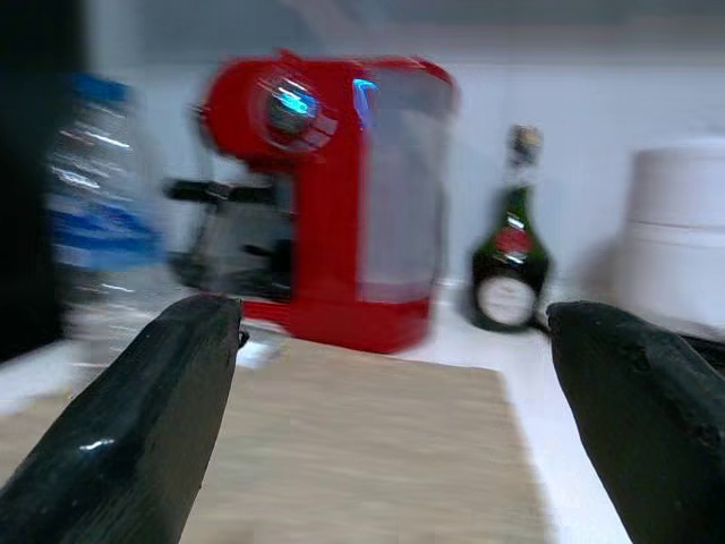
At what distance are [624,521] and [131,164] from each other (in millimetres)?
288

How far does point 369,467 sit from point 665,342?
21.3cm

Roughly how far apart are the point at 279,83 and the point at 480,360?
31.5 centimetres

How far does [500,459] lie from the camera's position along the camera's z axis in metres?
0.27

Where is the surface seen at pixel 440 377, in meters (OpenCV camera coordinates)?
(0.065, 0.092, 0.385)

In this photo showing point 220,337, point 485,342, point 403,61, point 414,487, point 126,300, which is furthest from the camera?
point 485,342

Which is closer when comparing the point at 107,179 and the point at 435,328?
the point at 107,179

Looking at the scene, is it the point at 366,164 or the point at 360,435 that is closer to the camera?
the point at 360,435

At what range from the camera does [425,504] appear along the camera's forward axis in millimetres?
227

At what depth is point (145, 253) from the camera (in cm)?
28.6

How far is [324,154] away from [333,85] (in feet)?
0.20

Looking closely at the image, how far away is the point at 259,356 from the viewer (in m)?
0.40

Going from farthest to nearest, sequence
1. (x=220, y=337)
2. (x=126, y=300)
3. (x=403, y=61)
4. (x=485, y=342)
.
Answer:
(x=485, y=342) > (x=403, y=61) > (x=126, y=300) > (x=220, y=337)

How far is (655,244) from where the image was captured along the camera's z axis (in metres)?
0.42

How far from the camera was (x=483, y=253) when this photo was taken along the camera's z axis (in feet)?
1.75

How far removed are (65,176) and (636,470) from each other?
30.6 cm

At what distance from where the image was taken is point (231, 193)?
0.48 m

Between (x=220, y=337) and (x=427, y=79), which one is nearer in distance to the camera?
(x=220, y=337)

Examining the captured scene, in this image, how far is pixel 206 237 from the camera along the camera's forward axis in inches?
19.02

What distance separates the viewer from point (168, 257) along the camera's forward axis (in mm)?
307

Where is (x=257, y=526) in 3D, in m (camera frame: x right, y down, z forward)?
(-0.047, 0.116, 0.207)

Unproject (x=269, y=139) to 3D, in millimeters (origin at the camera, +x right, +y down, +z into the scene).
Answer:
(-86, -118, 425)

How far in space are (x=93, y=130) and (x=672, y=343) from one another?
30.2 cm
